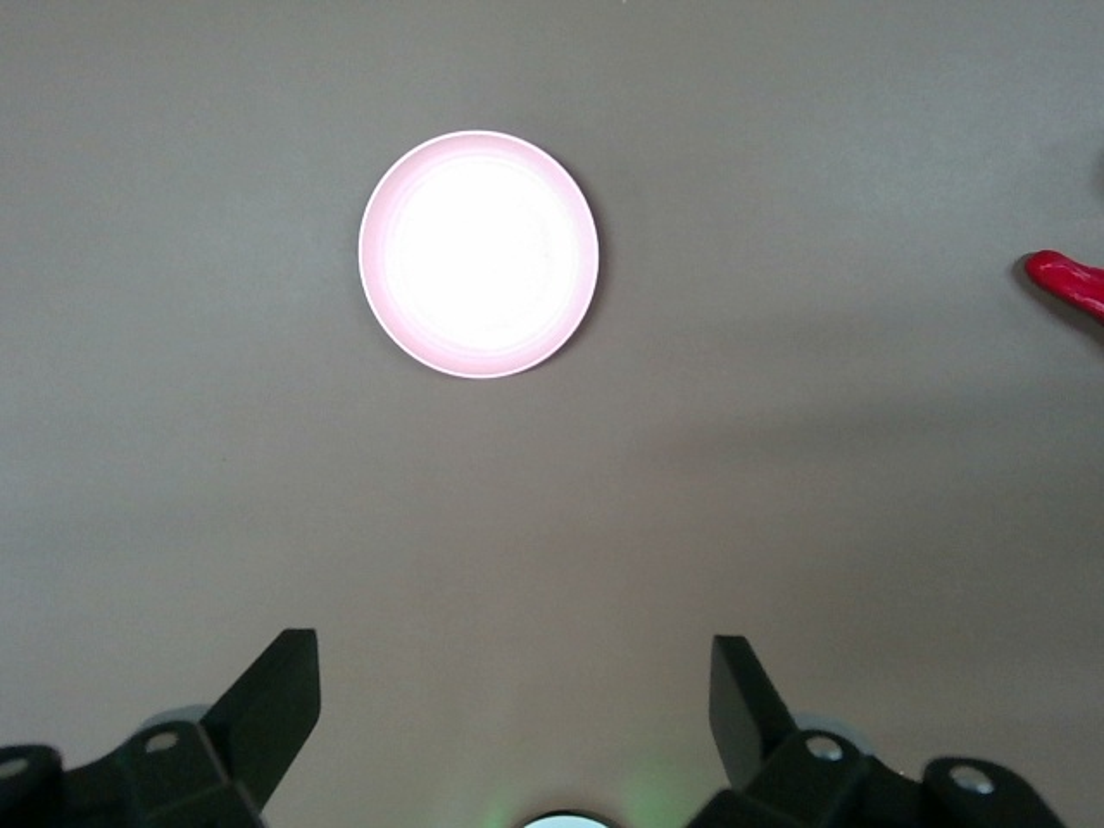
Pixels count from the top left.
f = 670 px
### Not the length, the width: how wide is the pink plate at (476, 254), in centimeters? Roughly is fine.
about 20 centimeters

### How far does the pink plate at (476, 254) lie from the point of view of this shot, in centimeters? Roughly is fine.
about 56 centimeters

